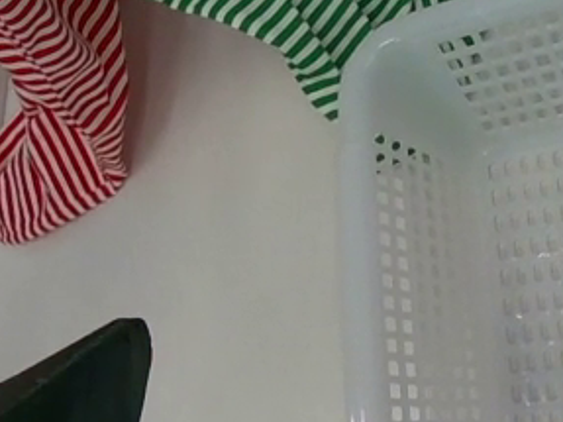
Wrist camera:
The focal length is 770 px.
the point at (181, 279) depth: 0.539 meters
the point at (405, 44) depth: 0.374 meters
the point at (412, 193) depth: 0.393 meters
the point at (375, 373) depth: 0.339 meters
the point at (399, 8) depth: 0.454 meters
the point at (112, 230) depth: 0.582 meters
